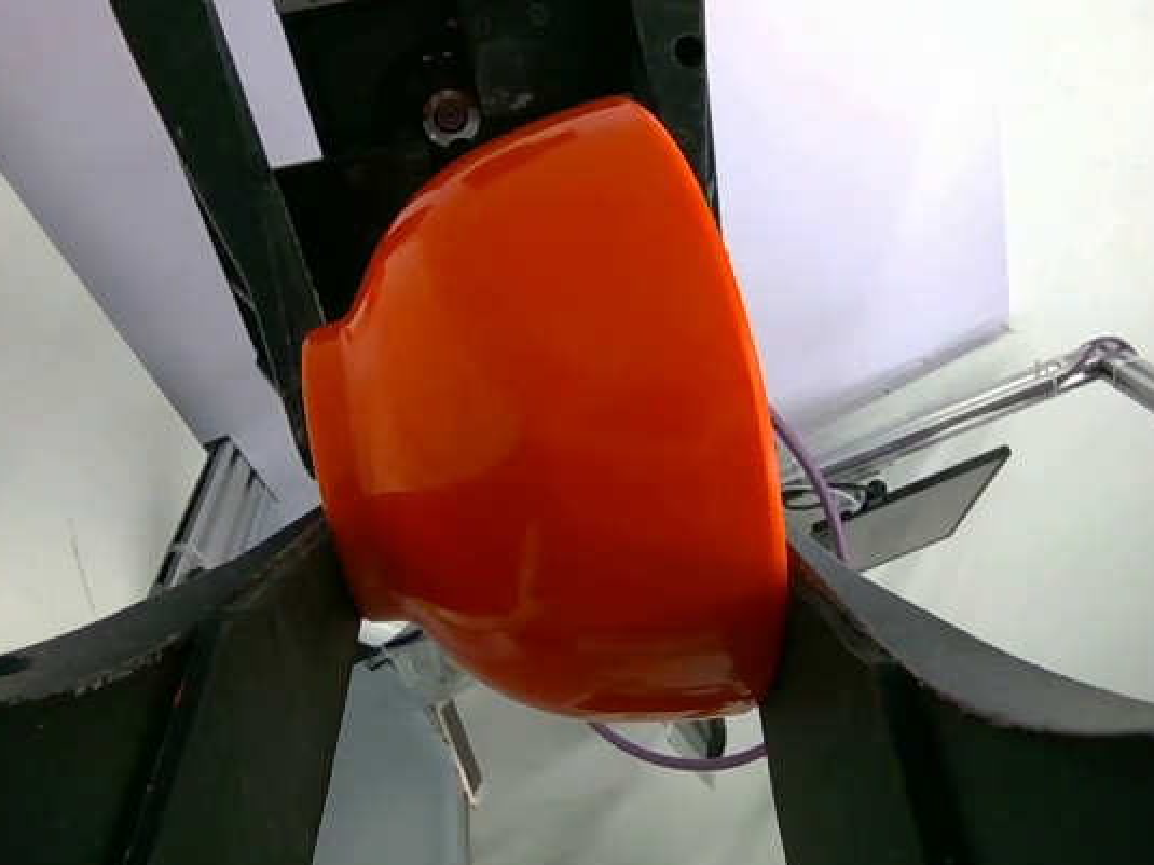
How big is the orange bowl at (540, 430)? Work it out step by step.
Real size ≈ 8.7 cm
Opposite edges: (483, 146), (598, 718)
Size in the image = √((598 − 483)² + (718 − 146)²) = 583 px
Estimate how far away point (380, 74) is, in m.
0.227
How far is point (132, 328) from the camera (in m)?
0.775
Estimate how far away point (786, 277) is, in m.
0.907
